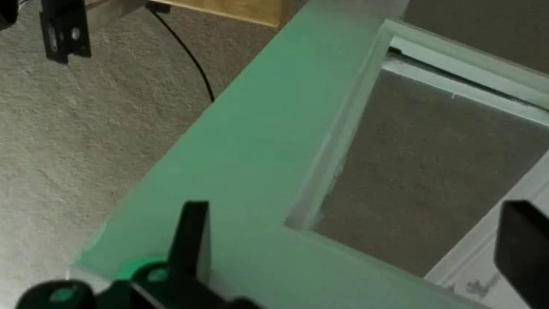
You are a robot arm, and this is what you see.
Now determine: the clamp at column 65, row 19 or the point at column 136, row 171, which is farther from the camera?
the point at column 136, row 171
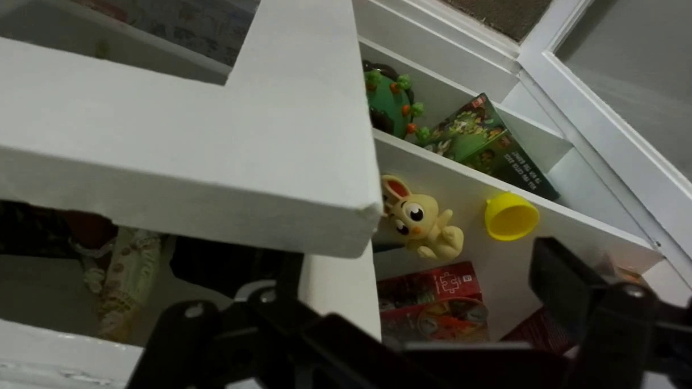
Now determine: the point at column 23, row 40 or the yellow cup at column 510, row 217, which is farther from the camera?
the yellow cup at column 510, row 217
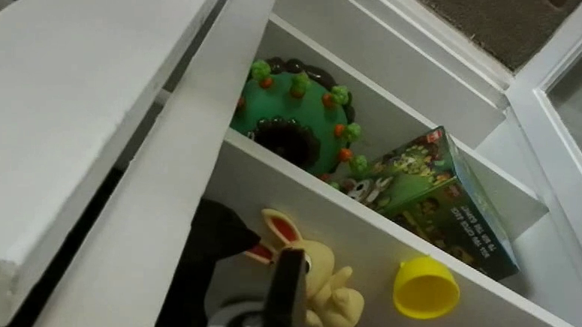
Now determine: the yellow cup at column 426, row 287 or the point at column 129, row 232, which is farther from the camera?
the yellow cup at column 426, row 287
